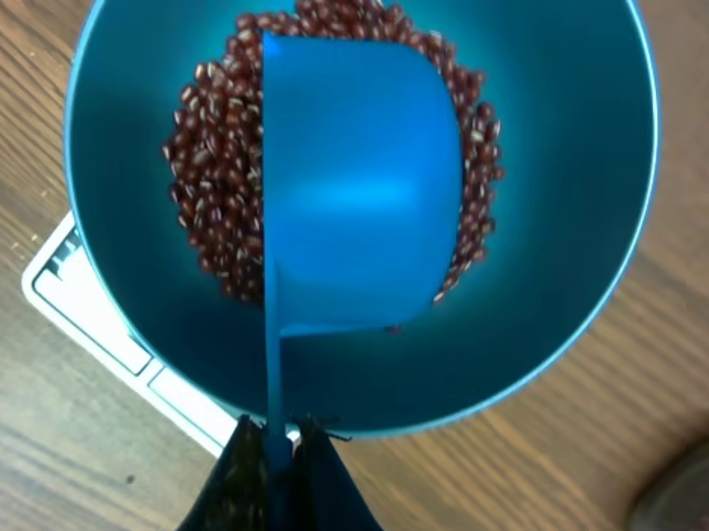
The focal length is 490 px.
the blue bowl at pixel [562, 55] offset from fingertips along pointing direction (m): 0.10
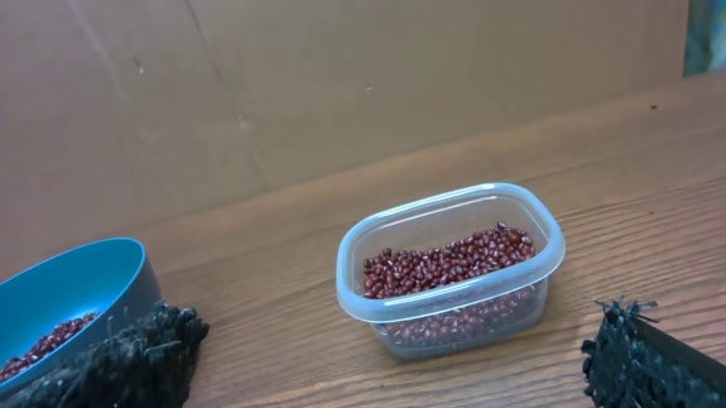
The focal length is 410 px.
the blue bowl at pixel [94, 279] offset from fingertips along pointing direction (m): 0.23
